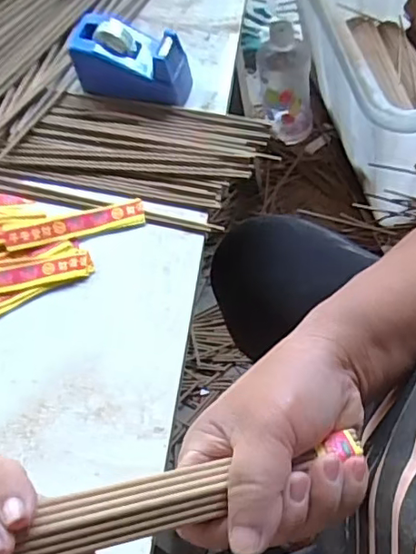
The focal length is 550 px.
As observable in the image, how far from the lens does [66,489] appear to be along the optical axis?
1.341 ft

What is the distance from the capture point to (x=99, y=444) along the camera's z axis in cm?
42.6

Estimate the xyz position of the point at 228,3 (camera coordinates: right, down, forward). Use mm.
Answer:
(30, -271, 663)

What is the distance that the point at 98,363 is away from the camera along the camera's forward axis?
1.516ft

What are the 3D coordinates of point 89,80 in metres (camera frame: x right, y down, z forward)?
(-0.102, -0.171, 0.601)

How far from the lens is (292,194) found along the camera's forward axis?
1.080 meters

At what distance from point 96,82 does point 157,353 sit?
27.9 cm

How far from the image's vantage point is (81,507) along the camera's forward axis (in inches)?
8.03

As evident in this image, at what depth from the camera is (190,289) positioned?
1.611 feet

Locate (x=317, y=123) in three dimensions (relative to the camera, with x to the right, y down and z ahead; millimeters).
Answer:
(218, -280, 1137)

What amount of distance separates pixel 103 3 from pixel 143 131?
176mm

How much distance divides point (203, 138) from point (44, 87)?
0.169 meters

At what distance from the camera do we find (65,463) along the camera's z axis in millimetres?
422

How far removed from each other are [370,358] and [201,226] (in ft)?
0.891

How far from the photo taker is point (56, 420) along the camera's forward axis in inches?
17.42

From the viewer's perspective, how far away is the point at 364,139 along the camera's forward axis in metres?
0.895

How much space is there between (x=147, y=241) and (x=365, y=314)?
27.8cm

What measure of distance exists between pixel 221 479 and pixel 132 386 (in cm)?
23.5
